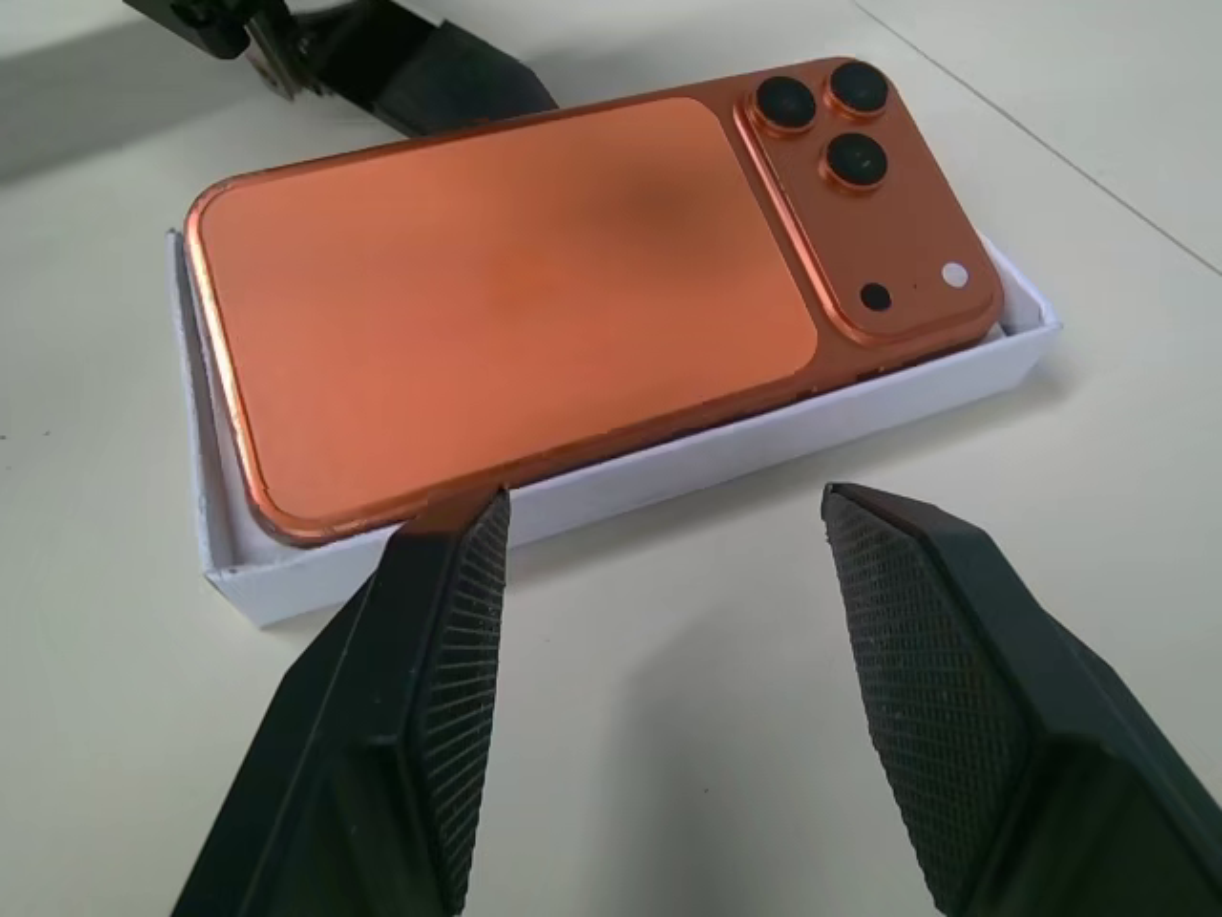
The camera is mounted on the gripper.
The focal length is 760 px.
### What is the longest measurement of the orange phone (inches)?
Approximately 6.3 inches

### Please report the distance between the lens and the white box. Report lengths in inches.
Approximately 5.0 inches

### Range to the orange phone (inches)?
Approximately 5.8 inches

